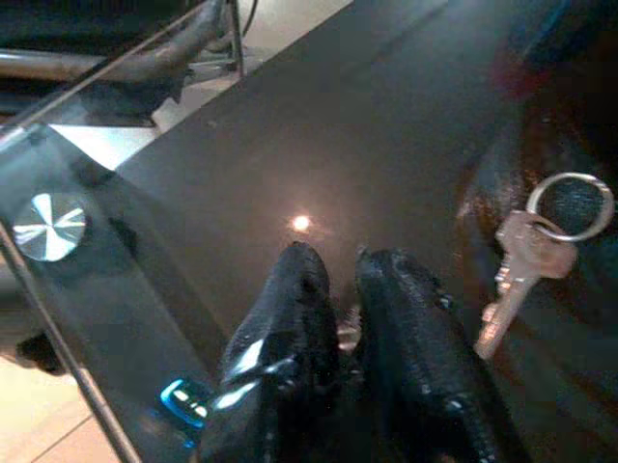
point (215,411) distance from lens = 0.059 m
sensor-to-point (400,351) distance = 0.063 m
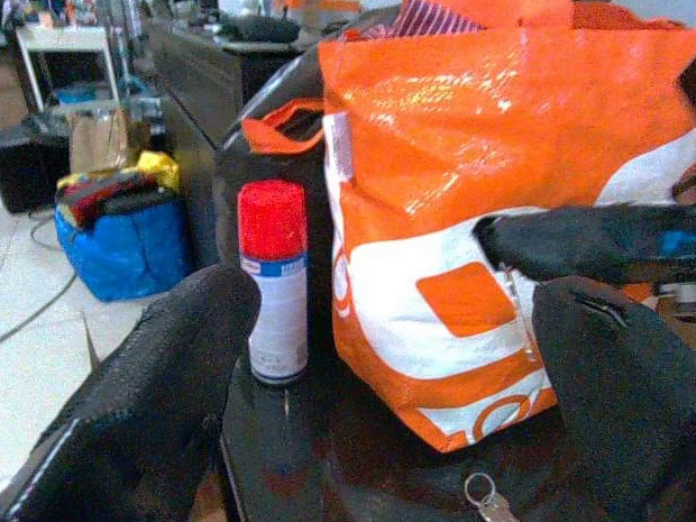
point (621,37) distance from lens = 0.272 m
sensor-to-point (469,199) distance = 0.294 m
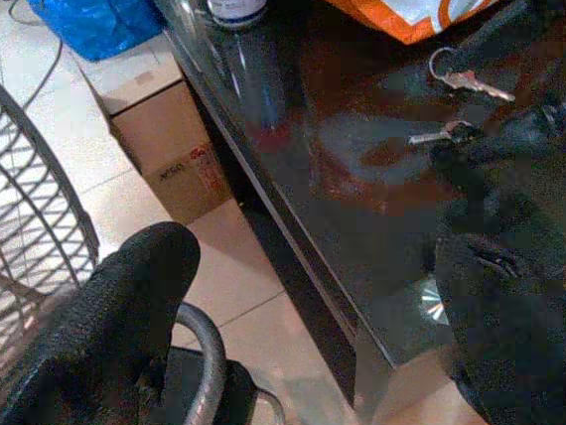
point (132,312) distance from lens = 0.069 m
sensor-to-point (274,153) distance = 0.319 m
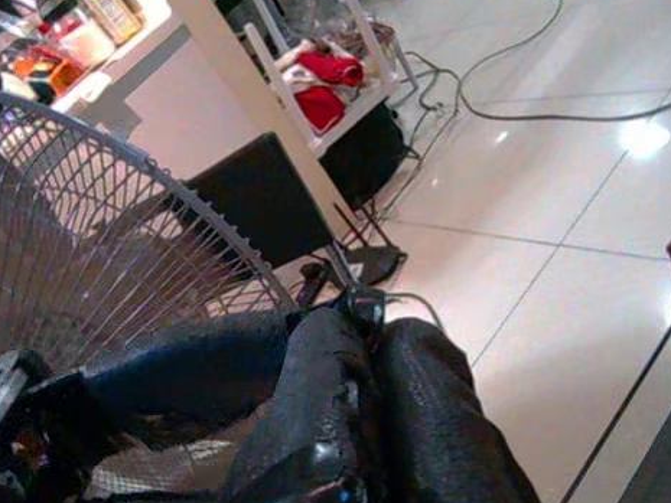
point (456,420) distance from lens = 0.068 m
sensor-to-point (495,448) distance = 0.066 m
